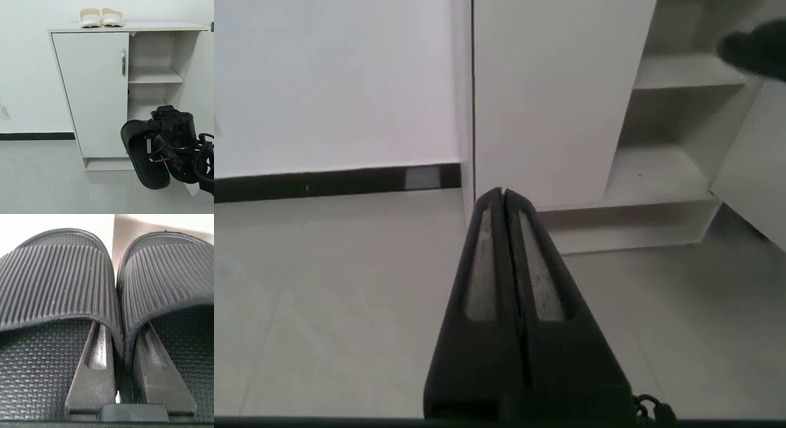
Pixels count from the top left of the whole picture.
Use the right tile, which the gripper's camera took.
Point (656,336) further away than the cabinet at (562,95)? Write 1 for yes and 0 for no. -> 1
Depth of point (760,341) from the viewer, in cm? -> Approximately 76.5 centimeters.
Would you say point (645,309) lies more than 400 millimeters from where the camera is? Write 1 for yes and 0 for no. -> 1
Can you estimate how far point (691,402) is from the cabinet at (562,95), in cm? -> ~55.6 centimeters
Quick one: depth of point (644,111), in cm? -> Maybe 98.5 centimeters.
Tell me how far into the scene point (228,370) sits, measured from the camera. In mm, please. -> It's 642 millimeters away.
